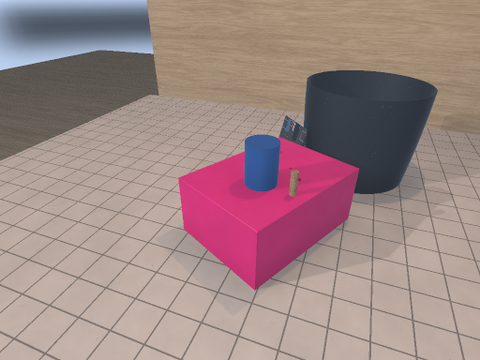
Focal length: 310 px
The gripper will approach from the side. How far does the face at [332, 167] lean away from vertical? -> 90°
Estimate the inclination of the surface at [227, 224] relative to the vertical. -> 0°
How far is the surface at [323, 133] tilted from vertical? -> 3°
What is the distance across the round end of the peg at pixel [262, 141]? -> 37 millimetres
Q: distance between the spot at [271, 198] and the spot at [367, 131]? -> 182 millimetres
